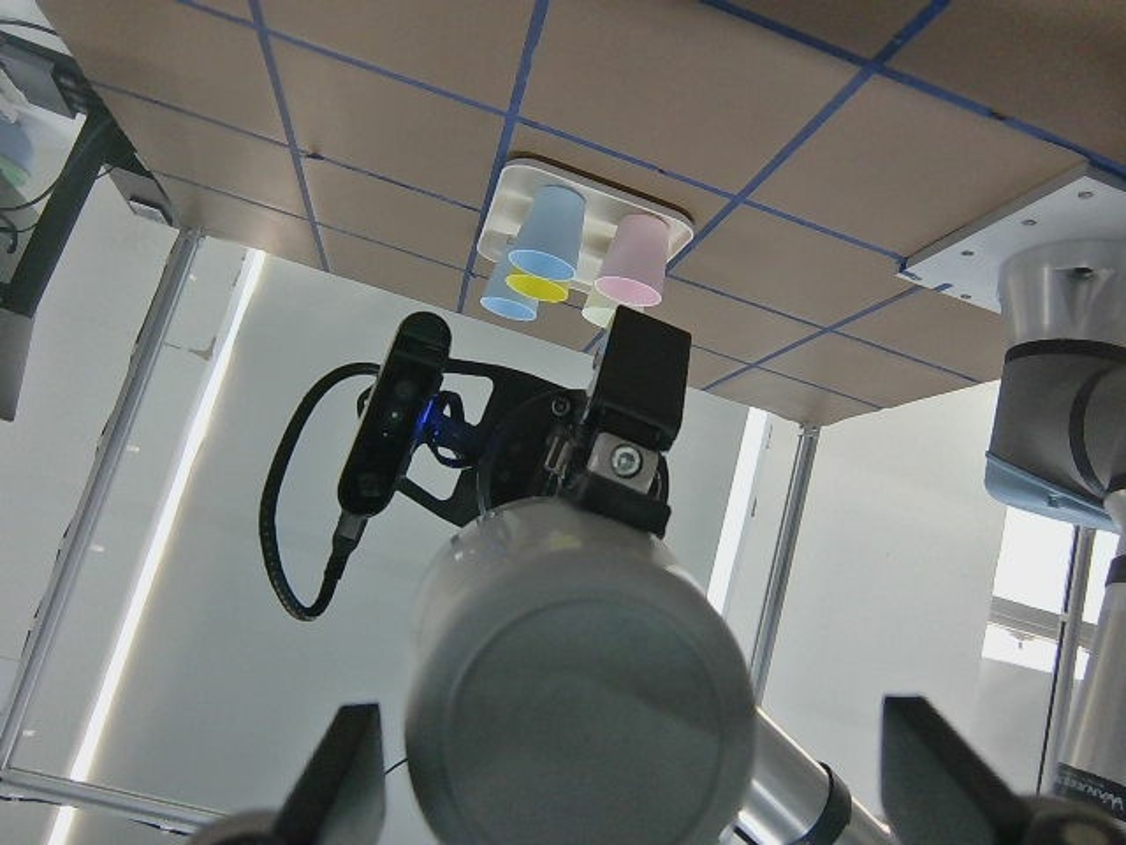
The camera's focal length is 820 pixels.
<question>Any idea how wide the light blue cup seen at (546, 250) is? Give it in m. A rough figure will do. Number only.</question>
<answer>0.06</answer>
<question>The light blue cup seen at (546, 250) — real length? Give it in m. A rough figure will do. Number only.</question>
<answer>0.10</answer>
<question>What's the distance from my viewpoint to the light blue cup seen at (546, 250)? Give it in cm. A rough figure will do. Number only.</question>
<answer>86</answer>
